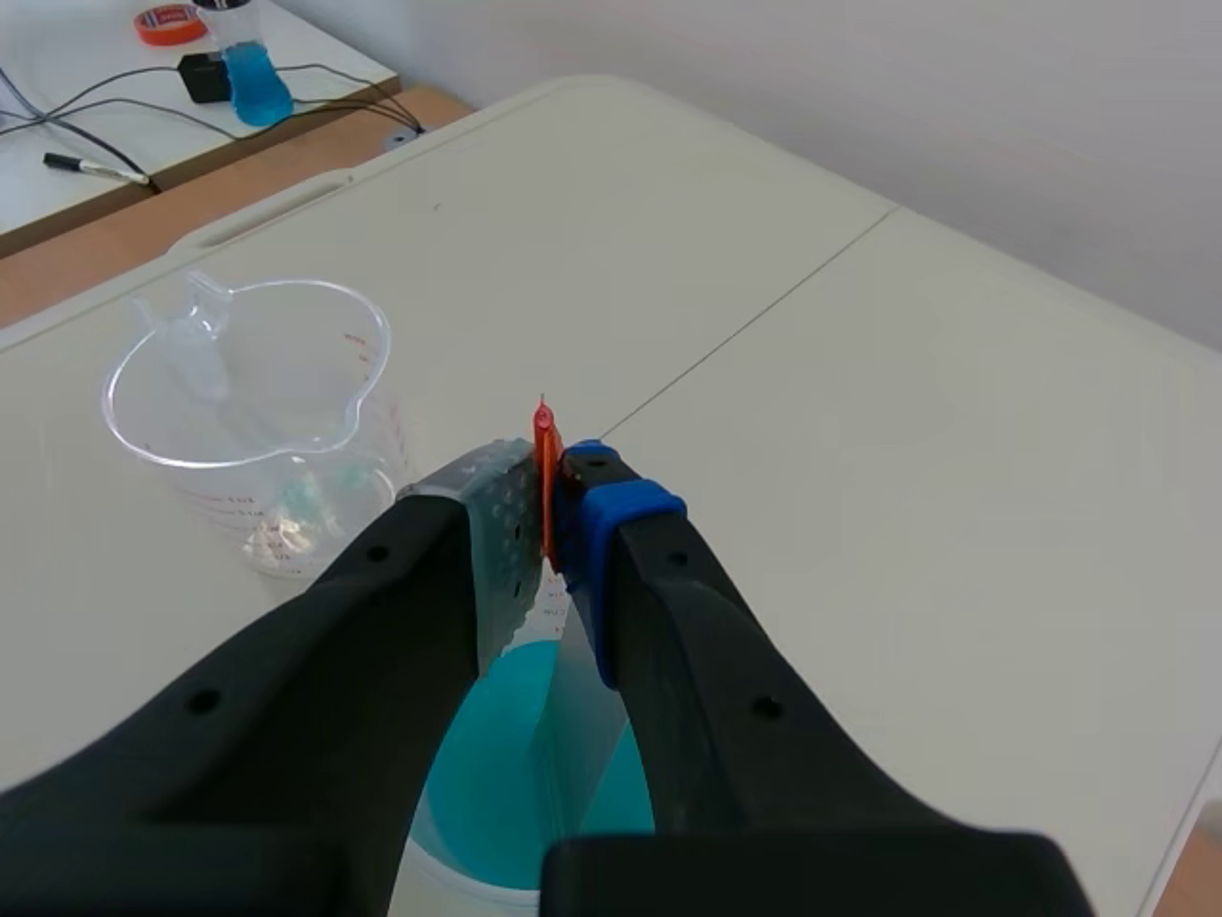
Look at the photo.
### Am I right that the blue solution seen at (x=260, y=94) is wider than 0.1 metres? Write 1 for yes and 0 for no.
0

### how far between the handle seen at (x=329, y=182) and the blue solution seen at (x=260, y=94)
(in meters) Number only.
0.551

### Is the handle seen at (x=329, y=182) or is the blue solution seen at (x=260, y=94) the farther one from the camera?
blue solution

